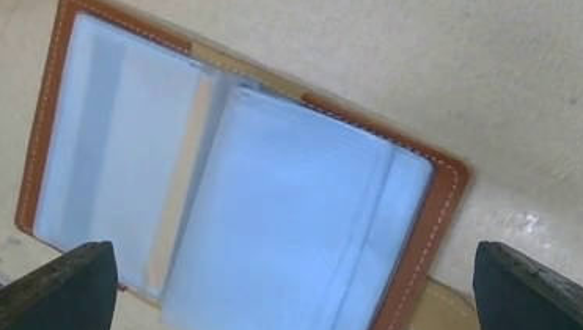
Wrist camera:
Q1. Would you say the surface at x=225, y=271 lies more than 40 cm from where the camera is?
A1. Nope

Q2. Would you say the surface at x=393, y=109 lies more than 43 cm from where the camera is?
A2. Nope

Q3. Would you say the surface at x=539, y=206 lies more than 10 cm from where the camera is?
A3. Yep

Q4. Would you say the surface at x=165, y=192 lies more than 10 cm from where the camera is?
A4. Yep

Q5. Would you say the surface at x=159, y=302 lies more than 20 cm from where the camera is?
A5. Yep

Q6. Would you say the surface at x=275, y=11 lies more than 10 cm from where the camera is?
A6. Yep

